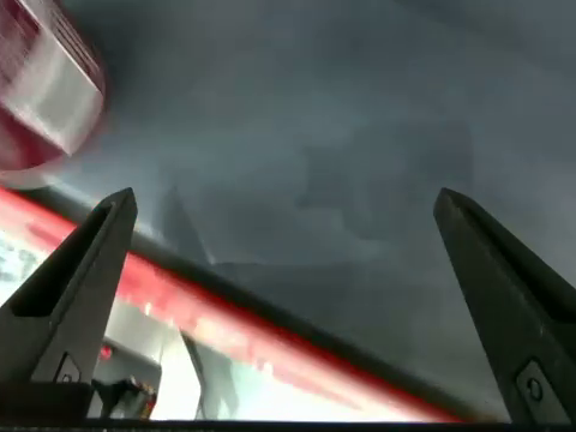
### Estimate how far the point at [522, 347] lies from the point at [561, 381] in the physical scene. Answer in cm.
The distance is about 1.2 cm.

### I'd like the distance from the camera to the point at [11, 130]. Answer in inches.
Around 4.4 in.

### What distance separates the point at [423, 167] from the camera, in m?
Approximately 0.162 m.

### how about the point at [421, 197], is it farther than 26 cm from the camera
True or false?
False.

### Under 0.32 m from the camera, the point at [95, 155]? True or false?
True.

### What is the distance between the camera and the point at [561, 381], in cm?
Close to 7.5 cm.

